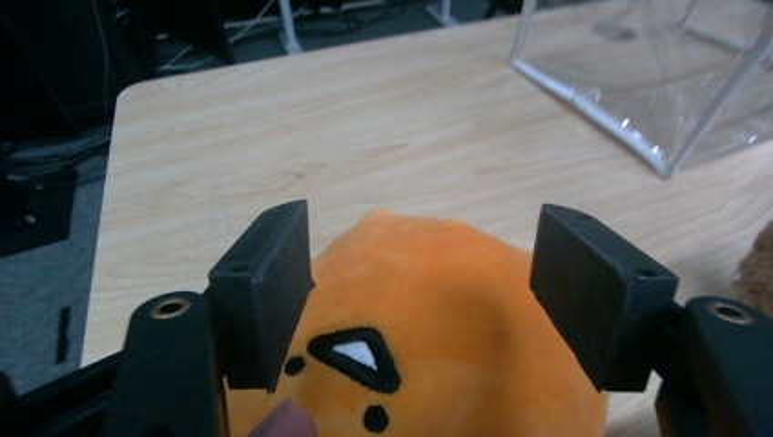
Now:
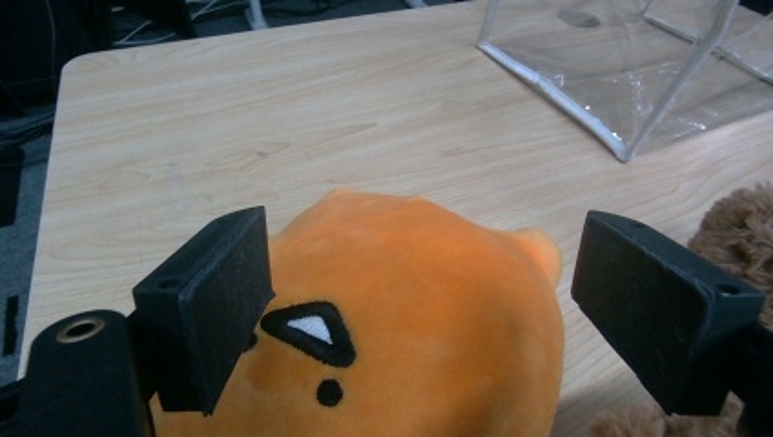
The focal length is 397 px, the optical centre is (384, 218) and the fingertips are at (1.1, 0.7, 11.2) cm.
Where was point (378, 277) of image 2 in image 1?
[420, 302]
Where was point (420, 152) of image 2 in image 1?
[453, 171]
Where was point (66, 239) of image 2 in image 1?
[120, 258]
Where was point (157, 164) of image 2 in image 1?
[202, 186]
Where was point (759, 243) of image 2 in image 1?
out of view
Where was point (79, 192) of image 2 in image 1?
[131, 213]
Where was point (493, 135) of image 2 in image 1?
[527, 153]
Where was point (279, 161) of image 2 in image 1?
[316, 181]
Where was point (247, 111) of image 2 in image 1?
[285, 134]
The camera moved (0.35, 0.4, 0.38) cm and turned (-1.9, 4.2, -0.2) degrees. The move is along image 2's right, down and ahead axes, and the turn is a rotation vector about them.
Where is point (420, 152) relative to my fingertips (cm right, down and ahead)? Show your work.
Same point in image 1: (453, 171)
Lens distortion: small
Corrected for the turn = (453, 171) rotated by (1.9, -4.2, 0.2) degrees = (424, 158)
Parallax in y = 158 - 152 = 6 px, too small to triangulate
Estimated depth ≈ 30.3 cm
Right of the camera = (x - centre x) · depth / focal length = (420 - 384) · 30.3 / 397 = 2.7 cm
Down from the camera = (y - centre y) · depth / focal length = (152 - 218) · 30.3 / 397 = -5.0 cm
From the fingertips = (right, down, depth) - fingertips = (2.7, -5.0, 30.3) - (1.1, 0.7, 11.2) = (1.6, -5.7, 19.1) cm
Would closing now pinch that exact spot? no
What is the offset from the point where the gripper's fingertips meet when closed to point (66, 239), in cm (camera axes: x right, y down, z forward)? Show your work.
Same point in image 1: (120, 258)
Lens distortion: small
Corrected for the turn = (120, 258) rotated by (1.9, -4.2, 0.2) degrees = (77, 246)
Parallax in x = 77 - 66 = 11 px
Pixels from centre = 77 - 384 = -307 px
Depth = (focal length · move right - pixels from centre · move ahead) / parallax = (397 · 0.35 - (-307) · 0.38) / 11 = (138.95 - (-116.66)) / 11 = 255.61 / 11 = 23.2 cm
Right of the camera ≈ -18.8 cm
Down from the camera ≈ 1.2 cm
From the fingertips = (right, down, depth) - fingertips = (-18.8, 1.2, 23.2) - (1.1, 0.7, 11.2) = (-19.9, 0.5, 12.0) cm
Would closing now pinch that exact spot? no
